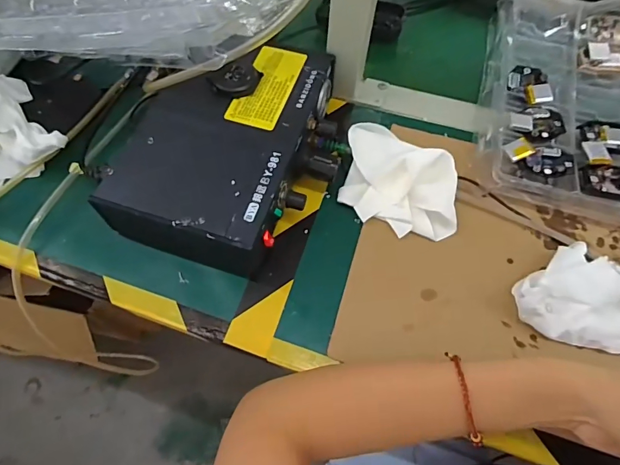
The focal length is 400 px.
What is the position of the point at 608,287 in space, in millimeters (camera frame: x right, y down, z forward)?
(250, 46, 362)

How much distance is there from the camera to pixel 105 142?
1.367 feet

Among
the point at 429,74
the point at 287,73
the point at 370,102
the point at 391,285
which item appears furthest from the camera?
the point at 429,74

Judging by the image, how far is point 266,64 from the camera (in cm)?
41.3

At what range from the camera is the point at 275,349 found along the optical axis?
0.344 metres

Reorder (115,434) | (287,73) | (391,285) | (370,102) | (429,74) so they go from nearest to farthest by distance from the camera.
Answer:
(391,285), (287,73), (370,102), (429,74), (115,434)

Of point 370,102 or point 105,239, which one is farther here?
point 370,102

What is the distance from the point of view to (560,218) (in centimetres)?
41.0

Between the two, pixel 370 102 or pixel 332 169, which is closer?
pixel 332 169

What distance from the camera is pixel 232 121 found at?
1.245 ft

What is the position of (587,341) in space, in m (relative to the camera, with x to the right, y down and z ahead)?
(0.222, 0.088, 0.344)

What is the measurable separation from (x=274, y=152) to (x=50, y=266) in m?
0.238

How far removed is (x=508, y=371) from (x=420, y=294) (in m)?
0.104

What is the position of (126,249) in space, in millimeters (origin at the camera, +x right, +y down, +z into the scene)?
(-179, 17, 381)

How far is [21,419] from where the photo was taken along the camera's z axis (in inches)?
37.51

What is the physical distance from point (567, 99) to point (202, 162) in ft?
1.293

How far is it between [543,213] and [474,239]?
0.257ft

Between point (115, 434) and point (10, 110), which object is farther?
point (115, 434)

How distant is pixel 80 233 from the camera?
387mm

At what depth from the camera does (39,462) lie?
36.35 inches

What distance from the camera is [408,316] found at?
36.0 cm

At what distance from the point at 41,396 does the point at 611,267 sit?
119.2 centimetres

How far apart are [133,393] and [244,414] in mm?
858
